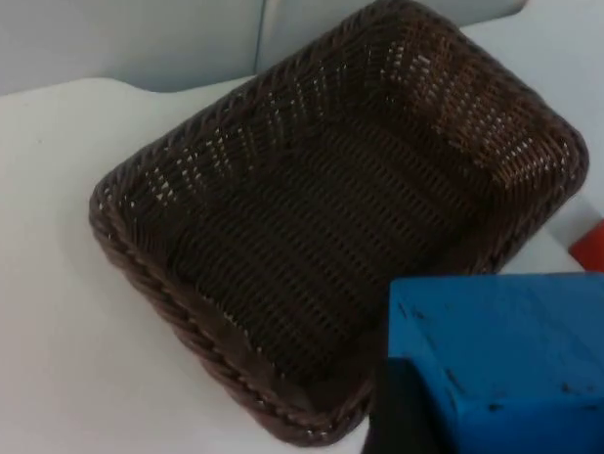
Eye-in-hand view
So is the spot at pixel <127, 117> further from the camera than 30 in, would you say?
No
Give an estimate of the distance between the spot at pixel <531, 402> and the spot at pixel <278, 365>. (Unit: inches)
11.1
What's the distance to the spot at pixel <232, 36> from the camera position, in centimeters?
47.1
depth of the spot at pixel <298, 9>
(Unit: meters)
0.475
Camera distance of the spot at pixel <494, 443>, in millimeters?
90
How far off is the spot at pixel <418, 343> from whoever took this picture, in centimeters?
10.8
